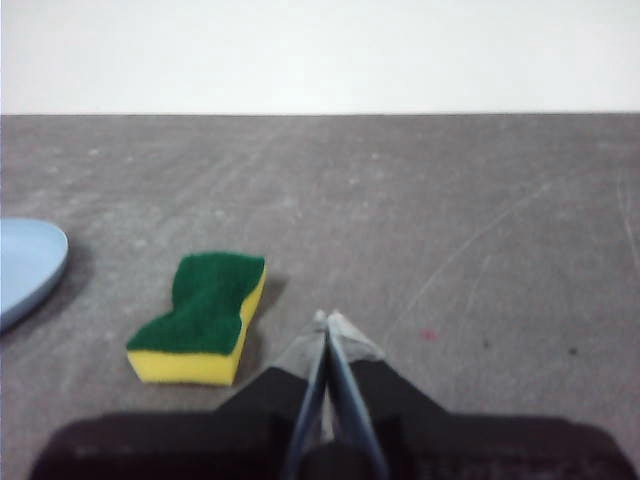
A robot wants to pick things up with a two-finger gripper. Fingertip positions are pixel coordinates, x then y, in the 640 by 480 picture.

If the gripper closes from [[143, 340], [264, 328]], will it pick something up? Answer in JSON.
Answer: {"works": true}

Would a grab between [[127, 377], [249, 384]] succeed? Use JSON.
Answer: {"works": false, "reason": "off_balance"}

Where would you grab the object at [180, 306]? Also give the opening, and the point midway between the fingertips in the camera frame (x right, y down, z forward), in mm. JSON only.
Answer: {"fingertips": [[169, 297], [262, 333]], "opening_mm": 90, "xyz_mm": [-84, 55, 327]}

